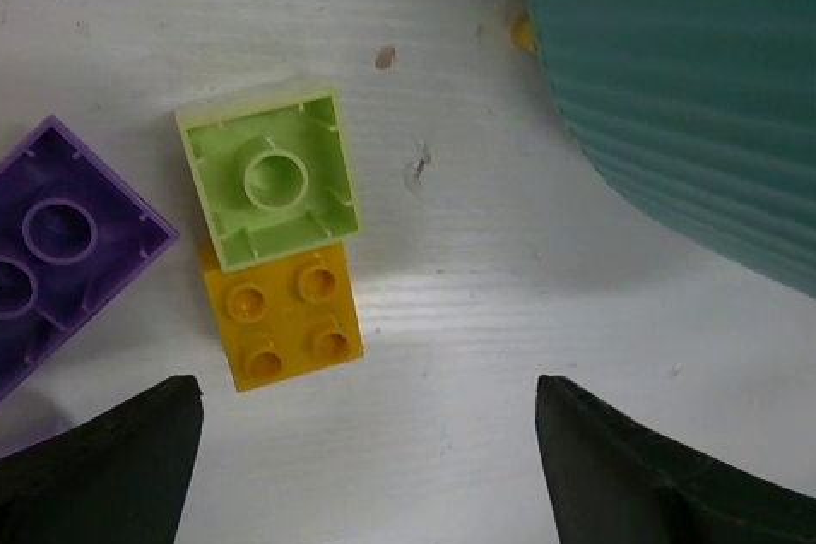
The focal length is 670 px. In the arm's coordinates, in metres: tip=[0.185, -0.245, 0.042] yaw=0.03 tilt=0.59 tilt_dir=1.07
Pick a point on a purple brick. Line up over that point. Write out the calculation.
Purple brick: at (0, 279)
Going straight down, the gripper lands at: (348, 366)
Offset right in the picture ≈ -0.069 m
Offset up in the picture ≈ 0.030 m
Picture right, in the arm's axes = (cos(yaw), sin(yaw)) = (cos(0.03), sin(0.03)) = (1.000, 0.030)
Picture up, in the arm's axes = (-sin(yaw), cos(yaw)) = (-0.030, 1.000)
Move = offset right × picture right + offset up × picture up = -0.069 × (1.000, 0.030) + 0.030 × (-0.030, 1.000) = (-0.070, 0.028) m
Goal = tip + move = (0.185, -0.245) + (-0.070, 0.028) = (0.115, -0.217) m
Distance to move = √((-0.070)² + 0.028²) = 0.075 m
Lined up already (within 0.02 m)? 0.075 ≥ 0.02, so no
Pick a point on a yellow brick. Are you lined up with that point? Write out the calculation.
Yellow brick: at (281, 313)
Going straight down, the gripper lands at: (348, 366)
Offset right in the picture ≈ -0.016 m
Offset up in the picture ≈ 0.015 m
Picture right, in the arm's axes = (cos(yaw), sin(yaw)) = (cos(0.03), sin(0.03)) = (1.000, 0.030)
Picture up, in the arm's axes = (-sin(yaw), cos(yaw)) = (-0.030, 1.000)
Move = offset right × picture right + offset up × picture up = -0.016 × (1.000, 0.030) + 0.015 × (-0.030, 1.000) = (-0.016, 0.015) m
Goal = tip + move = (0.185, -0.245) + (-0.016, 0.015) = (0.169, -0.230) m
Distance to move = √((-0.016)² + 0.015²) = 0.022 m
Lined up (within 0.02 m)? 0.022 ≥ 0.02, so no
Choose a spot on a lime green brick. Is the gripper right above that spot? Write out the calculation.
Lime green brick: at (271, 177)
Going straight down, the gripper lands at: (348, 366)
Offset right in the picture ≈ -0.016 m
Offset up in the picture ≈ 0.046 m
Picture right, in the arm's axes = (cos(yaw), sin(yaw)) = (cos(0.03), sin(0.03)) = (1.000, 0.030)
Picture up, in the arm's axes = (-sin(yaw), cos(yaw)) = (-0.030, 1.000)
Move = offset right × picture right + offset up × picture up = -0.016 × (1.000, 0.030) + 0.046 × (-0.030, 1.000) = (-0.017, 0.046) m
Goal = tip + move = (0.185, -0.245) + (-0.017, 0.046) = (0.168, -0.199) m
Distance to move = √((-0.017)² + 0.046²) = 0.049 m
Lined up (within 0.02 m)? 0.049 ≥ 0.02, so no
